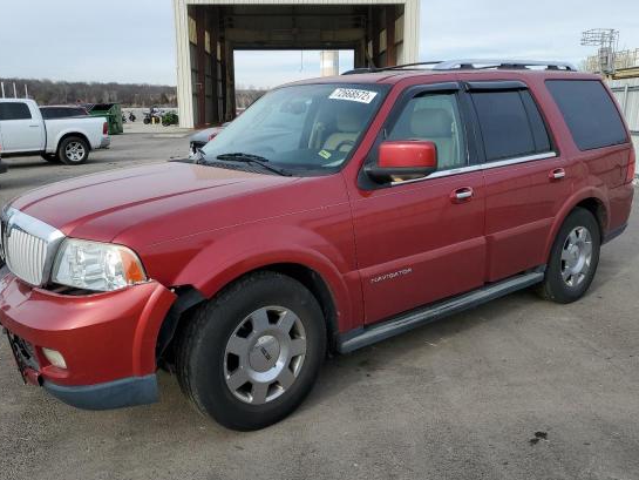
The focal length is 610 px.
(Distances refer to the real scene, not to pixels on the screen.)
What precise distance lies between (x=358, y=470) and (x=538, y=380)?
1480 mm

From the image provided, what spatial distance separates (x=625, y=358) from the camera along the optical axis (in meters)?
4.06

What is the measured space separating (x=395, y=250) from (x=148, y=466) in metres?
1.76

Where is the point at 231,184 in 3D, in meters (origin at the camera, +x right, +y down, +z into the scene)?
(-0.46, -0.29, 3.22)

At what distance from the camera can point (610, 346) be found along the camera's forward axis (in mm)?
4252

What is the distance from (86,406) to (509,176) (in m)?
3.02

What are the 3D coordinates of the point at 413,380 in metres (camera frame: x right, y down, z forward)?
(0.58, 0.87, 3.74)

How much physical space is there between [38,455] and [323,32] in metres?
43.6

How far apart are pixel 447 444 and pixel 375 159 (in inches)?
62.3

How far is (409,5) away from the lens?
3043 centimetres

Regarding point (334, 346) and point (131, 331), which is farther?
point (334, 346)

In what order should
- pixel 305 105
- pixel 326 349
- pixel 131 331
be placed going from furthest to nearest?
pixel 305 105 > pixel 326 349 > pixel 131 331

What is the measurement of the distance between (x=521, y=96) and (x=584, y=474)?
2779mm

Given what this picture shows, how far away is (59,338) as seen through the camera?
262 cm

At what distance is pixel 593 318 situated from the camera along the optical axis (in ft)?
15.8

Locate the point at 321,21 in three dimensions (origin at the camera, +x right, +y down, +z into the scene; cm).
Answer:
(16, -1496, 4231)

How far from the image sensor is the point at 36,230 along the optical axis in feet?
9.59

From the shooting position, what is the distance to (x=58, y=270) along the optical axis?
279 centimetres

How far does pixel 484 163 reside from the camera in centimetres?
409

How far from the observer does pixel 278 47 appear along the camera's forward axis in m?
46.8

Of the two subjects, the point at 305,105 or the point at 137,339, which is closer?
the point at 137,339

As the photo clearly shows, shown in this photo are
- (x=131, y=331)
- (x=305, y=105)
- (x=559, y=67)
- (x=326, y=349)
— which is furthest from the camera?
(x=559, y=67)

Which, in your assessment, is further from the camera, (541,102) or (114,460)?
(541,102)
